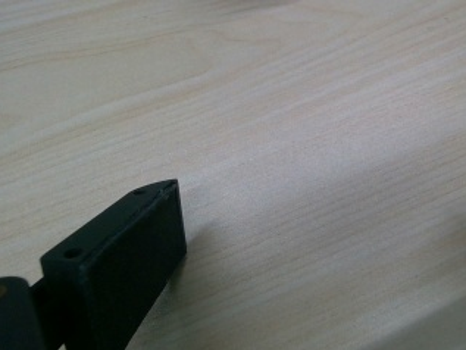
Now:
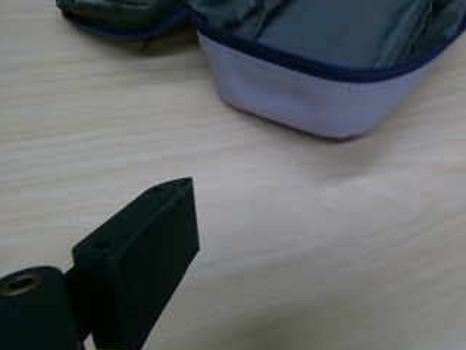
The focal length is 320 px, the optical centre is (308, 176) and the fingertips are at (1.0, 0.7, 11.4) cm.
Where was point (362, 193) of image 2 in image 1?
[271, 20]
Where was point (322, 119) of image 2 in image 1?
out of view
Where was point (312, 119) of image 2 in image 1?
out of view
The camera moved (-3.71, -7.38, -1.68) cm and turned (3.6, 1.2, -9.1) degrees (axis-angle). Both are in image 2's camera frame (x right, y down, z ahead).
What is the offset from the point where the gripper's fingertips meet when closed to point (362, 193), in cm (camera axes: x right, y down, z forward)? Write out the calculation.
Match in image 1: (271, 20)
Lens distortion: small
Corrected for the turn = (271, 20) rotated by (-3.6, -1.2, 9.1) degrees = (288, 40)
Parallax in y = 40 - 193 = -153 px
Pixels from centre = 40 - 176 = -136 px
Depth = (focal length * move down - pixels from centre * move ahead) / parallax = (320 * (-7.38) - (-136) * (-1.68)) / (-153) = (-2361.6 - 228.48) / (-153) = -2590.08 / (-153) = 16.9 cm
Right of the camera = (x - centre x) * depth / focal length = (362 - 308) * 16.9 / 320 = 2.9 cm
Down from the camera = (y - centre y) * depth / focal length = (193 - 176) * 16.9 / 320 = 0.9 cm
From the fingertips = (right, down, depth) - fingertips = (2.9, 0.9, 16.9) - (1.0, 0.7, 11.4) = (1.9, 0.2, 5.5) cm
Between the fingers? no
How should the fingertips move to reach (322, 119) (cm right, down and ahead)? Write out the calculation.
Match in image 1: out of view, so can't triangulate
Depth ~ 15.5 cm
Right of the camera = (x - centre x) * depth / focal length = (322 - 308) * 15.5 / 320 = 0.7 cm
Down from the camera = (y - centre y) * depth / focal length = (119 - 176) * 15.5 / 320 = -2.8 cm
From the fingertips = (right, down, depth) - fingertips = (0.7, -2.8, 15.5) - (1.0, 0.7, 11.4) = (-0.3, -3.5, 4.1) cm
Between the fingers? no
